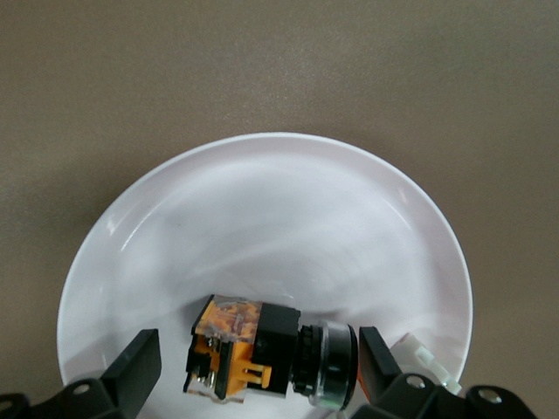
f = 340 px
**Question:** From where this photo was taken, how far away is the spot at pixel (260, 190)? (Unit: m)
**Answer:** roughly 0.151 meters

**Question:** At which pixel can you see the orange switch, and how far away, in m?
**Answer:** (262, 353), 0.132 meters

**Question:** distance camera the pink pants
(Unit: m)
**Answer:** not in this picture

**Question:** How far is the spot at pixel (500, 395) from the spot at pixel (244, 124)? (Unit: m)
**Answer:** roughly 0.131 meters

